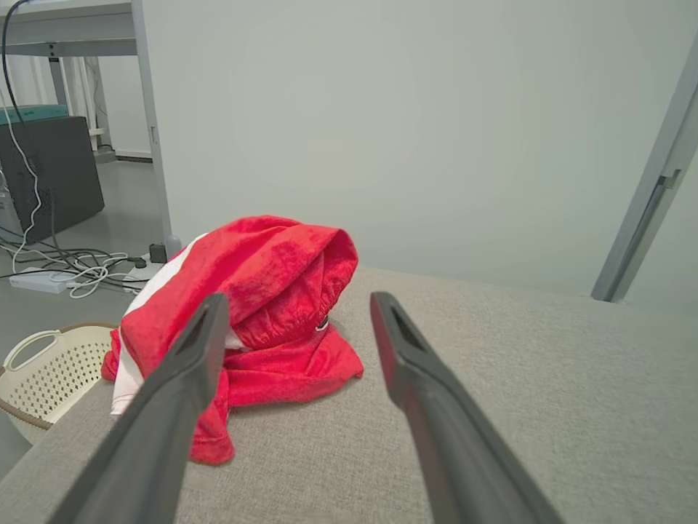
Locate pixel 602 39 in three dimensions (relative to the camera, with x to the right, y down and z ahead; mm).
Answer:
(405, -356, 607)

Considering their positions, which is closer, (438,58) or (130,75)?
(438,58)

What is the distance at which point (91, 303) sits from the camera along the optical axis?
37.72 inches

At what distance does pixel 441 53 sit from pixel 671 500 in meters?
0.668

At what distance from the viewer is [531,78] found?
64.4cm

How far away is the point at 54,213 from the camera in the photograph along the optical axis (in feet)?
4.290

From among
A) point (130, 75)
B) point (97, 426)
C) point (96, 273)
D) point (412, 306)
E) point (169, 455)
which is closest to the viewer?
point (169, 455)

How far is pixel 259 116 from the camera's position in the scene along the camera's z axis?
0.741 meters

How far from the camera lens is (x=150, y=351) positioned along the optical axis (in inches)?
8.63

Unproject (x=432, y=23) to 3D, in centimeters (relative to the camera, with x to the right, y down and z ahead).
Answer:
(14.2, -40.7, 63.5)

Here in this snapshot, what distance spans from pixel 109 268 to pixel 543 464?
131.0cm

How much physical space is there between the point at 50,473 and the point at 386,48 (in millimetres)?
741

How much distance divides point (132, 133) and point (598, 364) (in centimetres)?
307.6

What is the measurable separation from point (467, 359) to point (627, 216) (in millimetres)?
581

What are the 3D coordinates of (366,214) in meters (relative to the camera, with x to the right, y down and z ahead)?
(0.037, -0.102, 0.785)

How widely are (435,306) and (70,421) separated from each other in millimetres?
361

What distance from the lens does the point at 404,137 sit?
2.339 feet

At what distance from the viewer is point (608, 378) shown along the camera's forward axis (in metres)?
0.324

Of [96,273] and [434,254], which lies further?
[96,273]

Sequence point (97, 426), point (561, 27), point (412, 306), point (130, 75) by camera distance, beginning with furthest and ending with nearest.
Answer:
point (130, 75)
point (561, 27)
point (412, 306)
point (97, 426)

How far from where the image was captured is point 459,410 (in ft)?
0.224

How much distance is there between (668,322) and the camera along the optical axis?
1.451 ft

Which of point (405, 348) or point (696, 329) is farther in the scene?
point (696, 329)
